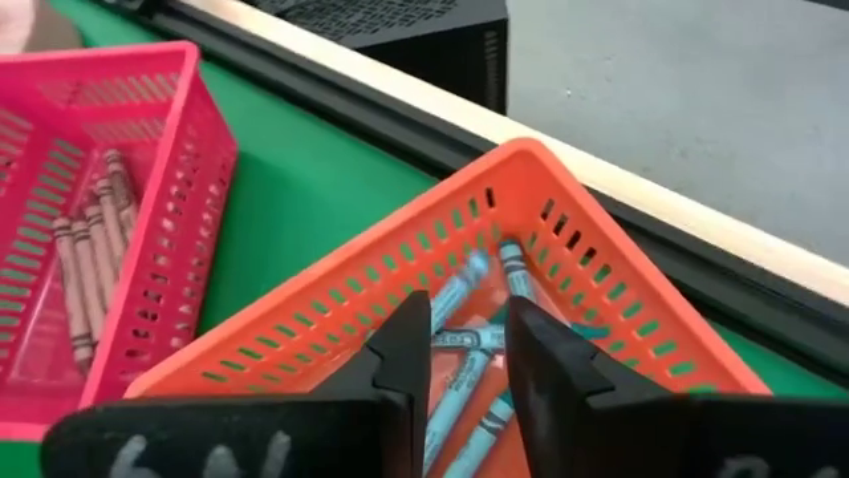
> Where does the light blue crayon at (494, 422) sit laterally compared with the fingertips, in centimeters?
1.3 cm right, roughly.
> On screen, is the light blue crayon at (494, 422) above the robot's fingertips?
No.
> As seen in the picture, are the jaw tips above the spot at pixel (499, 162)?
No.
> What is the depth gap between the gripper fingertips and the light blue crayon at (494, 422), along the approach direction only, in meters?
Roughly 0.027 m ahead of the tips.
